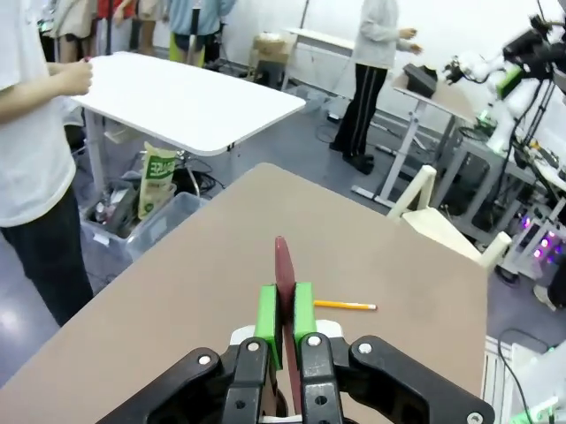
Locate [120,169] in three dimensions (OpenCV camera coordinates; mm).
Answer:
(-1200, -372, 2104)

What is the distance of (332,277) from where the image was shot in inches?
21.25

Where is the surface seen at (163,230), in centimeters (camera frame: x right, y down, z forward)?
(-68.0, 6.0, 169.4)

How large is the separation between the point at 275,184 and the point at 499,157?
5.609 feet

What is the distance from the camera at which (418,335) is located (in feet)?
1.561

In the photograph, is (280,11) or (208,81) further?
(280,11)

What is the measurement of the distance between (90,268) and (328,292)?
146.0cm

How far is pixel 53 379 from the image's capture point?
0.300m

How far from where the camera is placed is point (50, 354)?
323mm

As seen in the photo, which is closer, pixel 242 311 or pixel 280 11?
pixel 242 311

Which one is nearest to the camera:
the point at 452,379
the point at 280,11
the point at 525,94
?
the point at 452,379

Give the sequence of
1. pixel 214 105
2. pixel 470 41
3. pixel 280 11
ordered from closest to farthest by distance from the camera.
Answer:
1. pixel 214 105
2. pixel 470 41
3. pixel 280 11

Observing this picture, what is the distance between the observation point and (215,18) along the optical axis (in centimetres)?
203.0

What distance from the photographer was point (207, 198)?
2053mm

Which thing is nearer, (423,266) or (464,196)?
(423,266)

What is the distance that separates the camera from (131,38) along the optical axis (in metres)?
2.634

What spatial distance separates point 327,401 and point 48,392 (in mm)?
412

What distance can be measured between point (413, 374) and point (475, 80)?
2.282 m

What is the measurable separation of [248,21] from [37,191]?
4.085 m

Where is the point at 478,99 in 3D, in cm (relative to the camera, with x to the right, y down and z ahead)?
(209.4, -131.3, 286.9)

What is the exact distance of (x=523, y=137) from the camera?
6.748 ft

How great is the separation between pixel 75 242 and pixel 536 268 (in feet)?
9.690

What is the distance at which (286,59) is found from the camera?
3221 millimetres
